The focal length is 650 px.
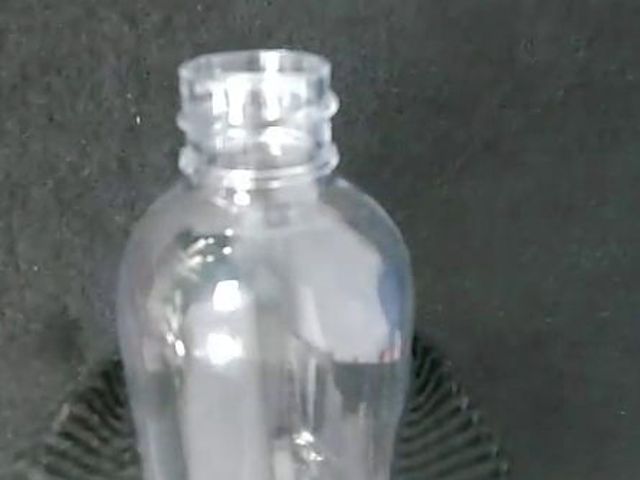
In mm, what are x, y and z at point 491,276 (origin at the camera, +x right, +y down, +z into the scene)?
(49, 11, 190)

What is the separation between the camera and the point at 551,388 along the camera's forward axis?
0.200 metres

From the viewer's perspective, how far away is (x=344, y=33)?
0.170m

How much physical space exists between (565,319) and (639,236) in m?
0.031

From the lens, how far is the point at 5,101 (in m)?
0.165

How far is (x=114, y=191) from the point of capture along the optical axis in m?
0.173

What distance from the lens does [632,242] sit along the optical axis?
0.191 m

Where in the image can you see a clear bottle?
[266, 335]

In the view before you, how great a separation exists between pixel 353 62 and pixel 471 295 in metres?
0.074

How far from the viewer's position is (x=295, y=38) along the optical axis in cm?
16.9

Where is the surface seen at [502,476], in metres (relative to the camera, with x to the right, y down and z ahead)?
(0.025, 0.033, 0.090)

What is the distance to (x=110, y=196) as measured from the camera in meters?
0.173

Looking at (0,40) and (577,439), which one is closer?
(0,40)

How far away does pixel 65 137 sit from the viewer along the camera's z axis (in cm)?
16.9

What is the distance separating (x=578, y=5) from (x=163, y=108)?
0.111m

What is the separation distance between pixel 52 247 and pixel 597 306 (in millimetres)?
156
